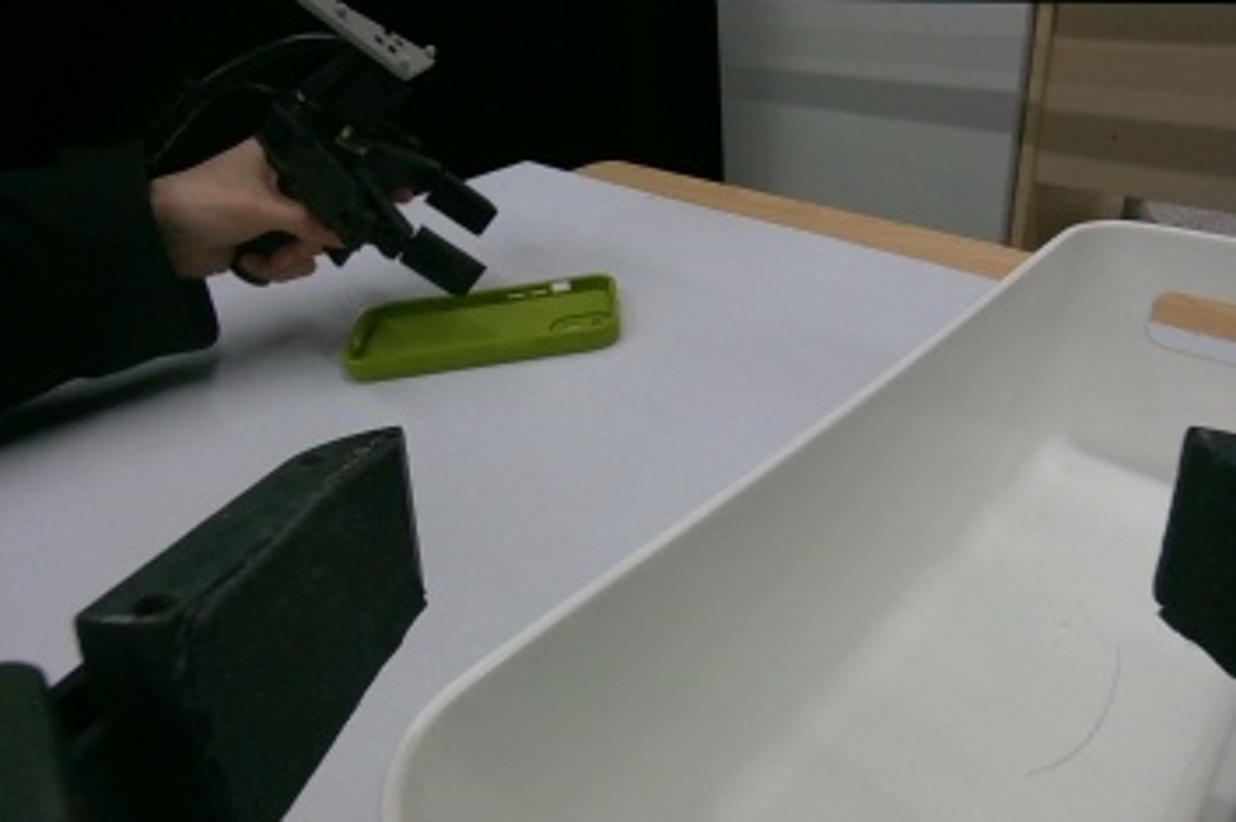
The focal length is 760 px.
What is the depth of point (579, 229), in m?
0.580
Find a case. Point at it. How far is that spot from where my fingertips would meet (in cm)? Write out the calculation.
Where the fingertips would meet: pixel (776, 446), depth: about 11.2 cm
Case: pixel (554, 316), depth: about 44.5 cm
Forward = object depth - fingertip depth = 44.5 - 11.2 = 33.3 cm
Right of the fingertips: about -10.3 cm
Down from the fingertips: about -5.6 cm
Total distance = sqrt(forward^2 + right^2 + down^2) = sqrt(33.3^2 + (-10.3)^2 + (-5.6)^2) = 35.3 cm
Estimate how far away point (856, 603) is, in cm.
22.1
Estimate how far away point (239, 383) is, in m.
0.414
